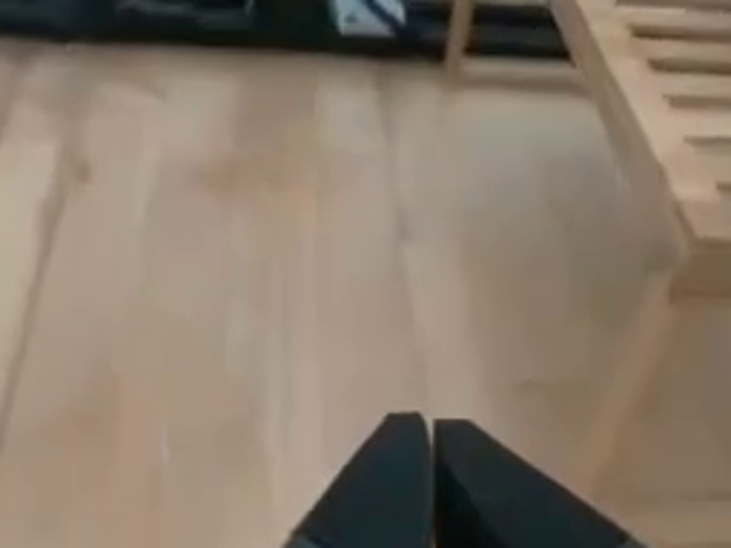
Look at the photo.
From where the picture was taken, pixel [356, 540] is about 0.07 metres away.
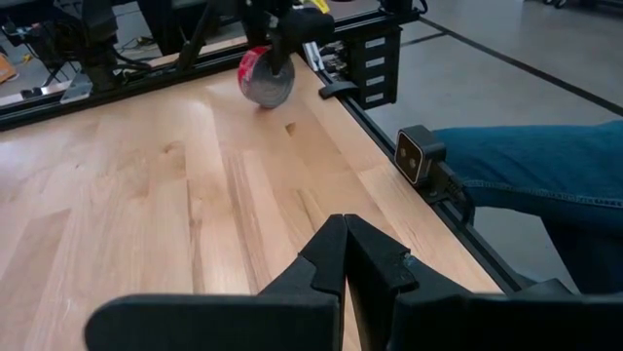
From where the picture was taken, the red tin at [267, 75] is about 0.46 metres away.
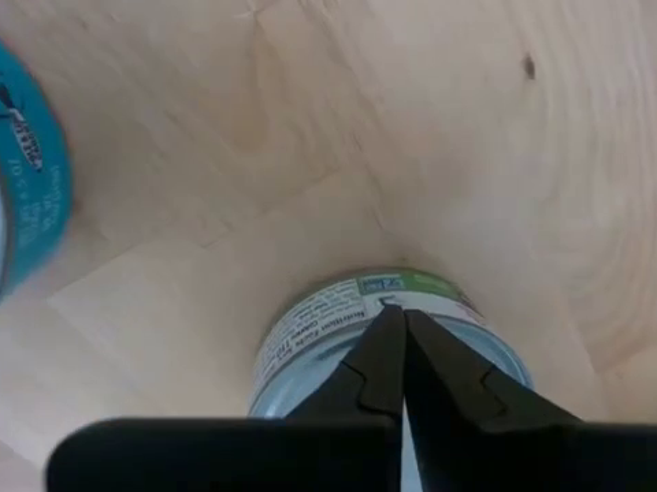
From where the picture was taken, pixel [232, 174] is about 0.12 metres away.
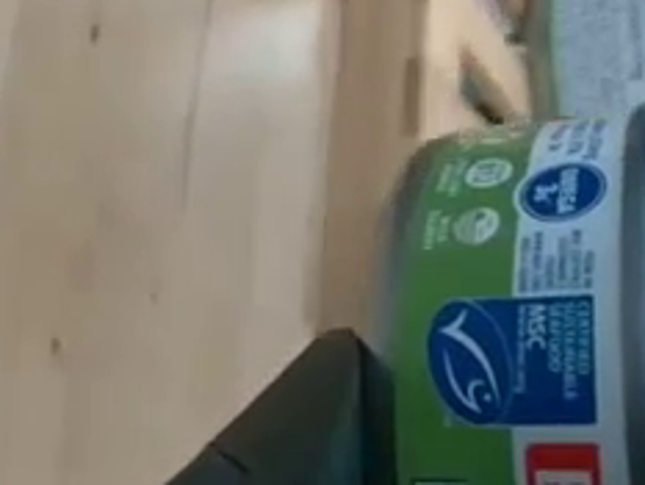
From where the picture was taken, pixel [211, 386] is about 0.37 metres away.
